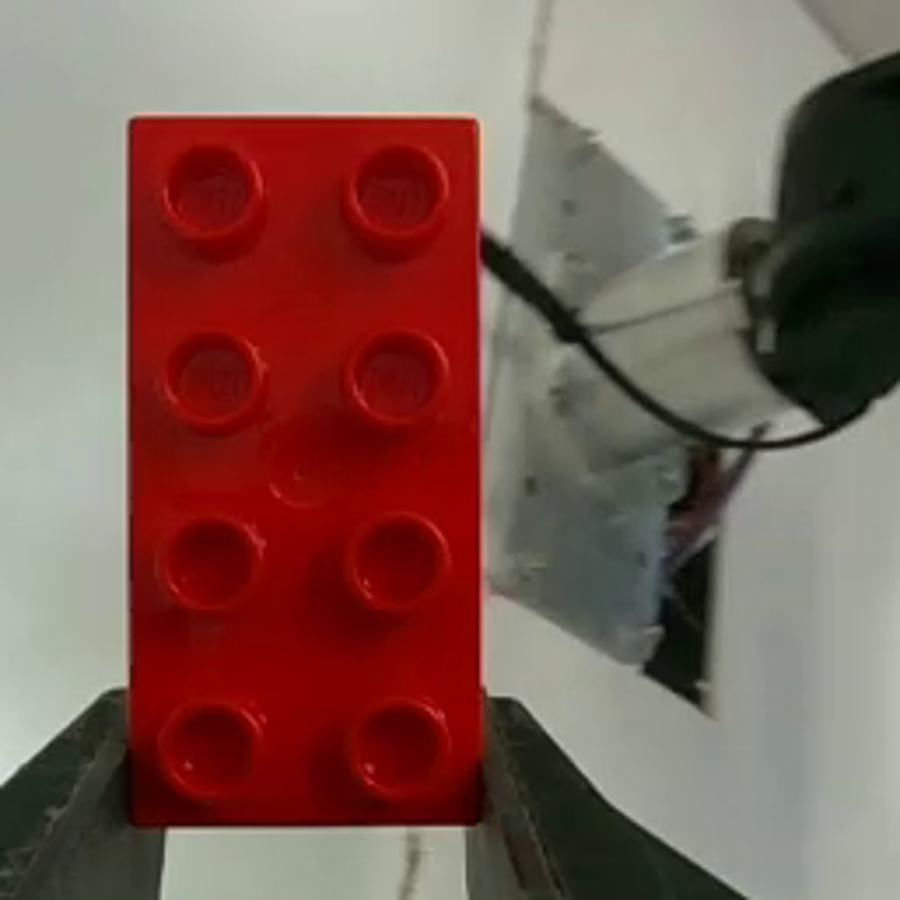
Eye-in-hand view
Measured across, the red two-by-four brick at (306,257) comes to 1.3 inches.
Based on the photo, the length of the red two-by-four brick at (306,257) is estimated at 2.6 inches.
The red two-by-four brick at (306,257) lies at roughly 5.0 inches from the camera.
